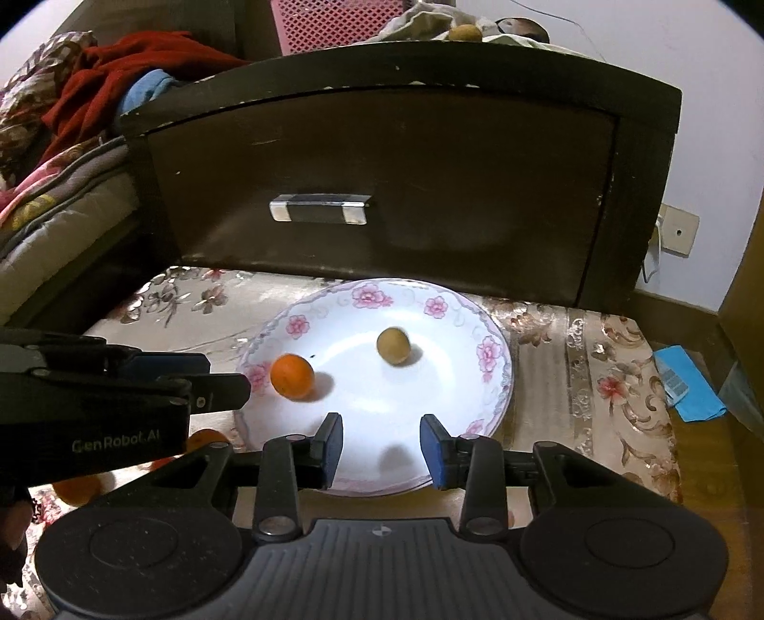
If the drawer handle gets picked up only if it is not closer to the camera than the blue packet near x=683, y=387, does the drawer handle get picked up?
no

Which side of the blue packet near x=683, y=387, left or right from the camera's view, is nearer to the drawer handle for a hand to reach in?
left

Sweeping the blue packet near x=683, y=387 closer to the drawer handle: fingers go on which side of the blue packet near x=683, y=387, right or left, in the camera view?
right

